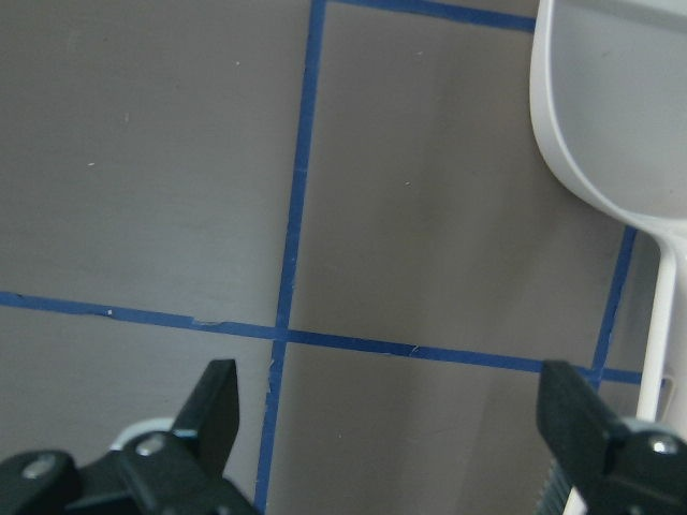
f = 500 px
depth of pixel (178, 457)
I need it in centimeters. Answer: Approx. 9.2 centimeters.
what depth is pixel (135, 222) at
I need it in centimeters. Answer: Approx. 33.7 centimeters.
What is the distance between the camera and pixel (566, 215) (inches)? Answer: Approx. 13.9 inches.
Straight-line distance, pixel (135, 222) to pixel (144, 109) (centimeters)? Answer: Approx. 7.5 centimeters.
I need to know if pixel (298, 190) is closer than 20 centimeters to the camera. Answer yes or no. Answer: No.
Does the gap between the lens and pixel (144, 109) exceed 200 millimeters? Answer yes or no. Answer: Yes.
